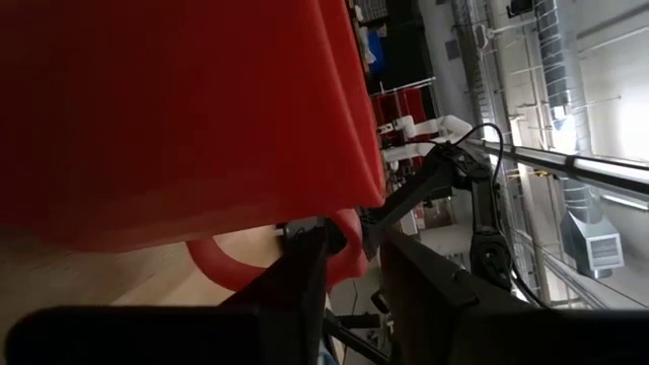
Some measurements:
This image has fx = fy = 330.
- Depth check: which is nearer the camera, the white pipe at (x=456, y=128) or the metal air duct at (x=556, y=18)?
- The white pipe.
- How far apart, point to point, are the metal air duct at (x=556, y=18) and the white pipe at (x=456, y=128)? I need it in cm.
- 183.9 centimetres.
